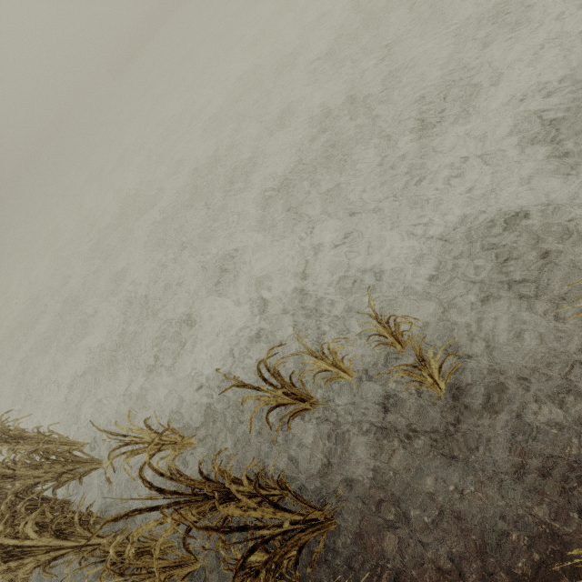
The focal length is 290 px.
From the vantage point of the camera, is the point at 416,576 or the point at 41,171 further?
the point at 41,171

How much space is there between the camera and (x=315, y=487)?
3.50m

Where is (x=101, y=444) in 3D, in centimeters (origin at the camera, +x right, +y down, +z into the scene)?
(-403, 326, 619)

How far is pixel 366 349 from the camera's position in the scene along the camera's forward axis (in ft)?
13.1

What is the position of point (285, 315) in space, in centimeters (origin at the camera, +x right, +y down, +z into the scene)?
(-9, 42, 508)

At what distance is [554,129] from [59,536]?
899cm

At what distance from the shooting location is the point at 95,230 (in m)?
13.9

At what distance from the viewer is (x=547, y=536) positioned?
7.79 ft

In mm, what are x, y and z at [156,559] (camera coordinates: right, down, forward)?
(-1188, 2381, 2578)

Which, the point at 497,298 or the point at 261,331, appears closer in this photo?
the point at 497,298

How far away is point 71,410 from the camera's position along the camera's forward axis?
751 centimetres

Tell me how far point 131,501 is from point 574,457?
6144mm

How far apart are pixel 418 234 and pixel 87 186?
2452 cm

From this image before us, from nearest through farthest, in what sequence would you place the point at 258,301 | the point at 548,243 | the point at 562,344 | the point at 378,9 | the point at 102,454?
the point at 562,344 < the point at 548,243 < the point at 258,301 < the point at 102,454 < the point at 378,9

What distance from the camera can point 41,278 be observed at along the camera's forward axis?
50.9 ft

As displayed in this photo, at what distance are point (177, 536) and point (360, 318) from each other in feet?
13.5

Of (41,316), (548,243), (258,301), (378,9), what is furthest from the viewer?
(41,316)

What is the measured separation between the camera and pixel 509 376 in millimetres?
3004

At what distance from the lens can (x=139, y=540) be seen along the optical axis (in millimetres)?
3707

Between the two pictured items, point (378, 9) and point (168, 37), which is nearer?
point (378, 9)

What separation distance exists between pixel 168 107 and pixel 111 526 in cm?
2079

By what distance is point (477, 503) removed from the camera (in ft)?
8.84
